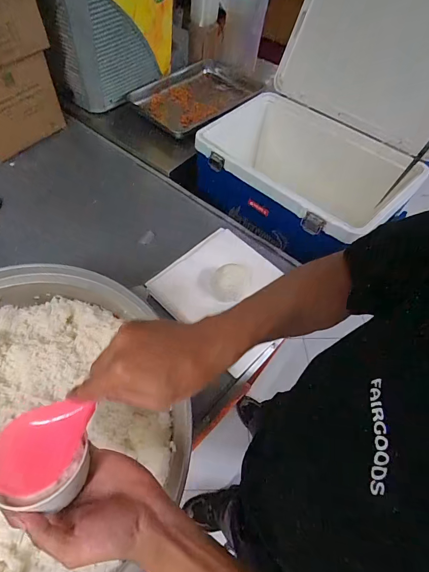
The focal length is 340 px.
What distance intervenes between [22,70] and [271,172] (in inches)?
30.44

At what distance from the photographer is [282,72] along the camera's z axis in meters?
1.089

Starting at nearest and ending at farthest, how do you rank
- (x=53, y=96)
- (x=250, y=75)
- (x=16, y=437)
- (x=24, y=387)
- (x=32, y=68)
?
(x=16, y=437) < (x=24, y=387) < (x=32, y=68) < (x=53, y=96) < (x=250, y=75)

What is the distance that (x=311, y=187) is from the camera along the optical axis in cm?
121.2

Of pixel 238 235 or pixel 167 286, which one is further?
pixel 238 235

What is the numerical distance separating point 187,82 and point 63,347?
1.056 metres

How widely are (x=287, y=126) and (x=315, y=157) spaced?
145 millimetres

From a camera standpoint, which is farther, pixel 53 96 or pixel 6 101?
pixel 53 96

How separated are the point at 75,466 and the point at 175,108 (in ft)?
3.501

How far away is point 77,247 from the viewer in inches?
32.23

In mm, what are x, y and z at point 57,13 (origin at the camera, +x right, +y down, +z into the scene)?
(-407, -703, 815)

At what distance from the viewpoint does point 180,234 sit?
0.847 m

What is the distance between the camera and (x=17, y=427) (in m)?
0.287

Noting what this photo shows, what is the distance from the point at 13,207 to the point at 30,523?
809mm

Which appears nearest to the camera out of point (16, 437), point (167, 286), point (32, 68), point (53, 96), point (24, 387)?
point (16, 437)

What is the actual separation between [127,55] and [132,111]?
0.528 ft

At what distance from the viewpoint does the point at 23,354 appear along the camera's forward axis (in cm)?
48.1

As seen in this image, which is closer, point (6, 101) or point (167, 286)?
point (167, 286)

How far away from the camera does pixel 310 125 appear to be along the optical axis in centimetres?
99.1

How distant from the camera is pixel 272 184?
0.806 meters

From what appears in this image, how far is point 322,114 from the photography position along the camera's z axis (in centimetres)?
99.1

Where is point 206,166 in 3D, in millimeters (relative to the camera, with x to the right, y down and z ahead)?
(-29, -315, 890)

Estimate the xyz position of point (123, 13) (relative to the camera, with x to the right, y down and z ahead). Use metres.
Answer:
(-0.246, -0.730, 0.870)
